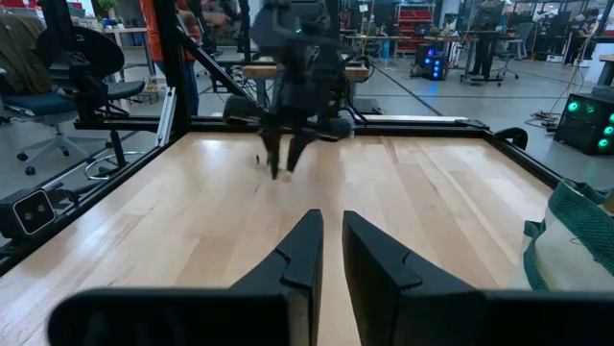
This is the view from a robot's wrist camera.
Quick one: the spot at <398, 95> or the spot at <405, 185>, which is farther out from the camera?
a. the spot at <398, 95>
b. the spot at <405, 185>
a
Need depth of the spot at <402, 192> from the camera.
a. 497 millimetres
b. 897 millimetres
a
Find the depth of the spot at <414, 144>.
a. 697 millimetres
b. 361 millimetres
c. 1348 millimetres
a
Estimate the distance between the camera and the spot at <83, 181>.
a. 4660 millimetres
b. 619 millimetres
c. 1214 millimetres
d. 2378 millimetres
d
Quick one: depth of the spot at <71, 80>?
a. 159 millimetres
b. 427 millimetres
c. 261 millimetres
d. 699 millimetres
d
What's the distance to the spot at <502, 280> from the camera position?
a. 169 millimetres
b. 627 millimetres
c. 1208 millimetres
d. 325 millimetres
d
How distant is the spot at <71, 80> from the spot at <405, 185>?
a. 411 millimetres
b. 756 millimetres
b
